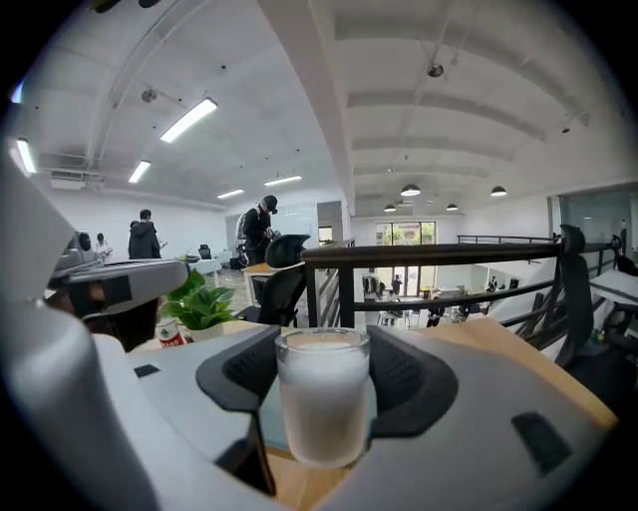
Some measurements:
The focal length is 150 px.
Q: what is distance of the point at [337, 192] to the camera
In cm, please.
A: 503.9 cm or so.
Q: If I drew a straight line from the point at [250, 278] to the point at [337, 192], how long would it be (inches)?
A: Somewhere around 172.6 in.
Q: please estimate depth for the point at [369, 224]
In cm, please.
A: 761.3 cm.
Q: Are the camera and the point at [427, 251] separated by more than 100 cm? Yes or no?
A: No
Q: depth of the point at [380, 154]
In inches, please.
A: 153.2 in or so.
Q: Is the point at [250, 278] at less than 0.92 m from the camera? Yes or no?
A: No
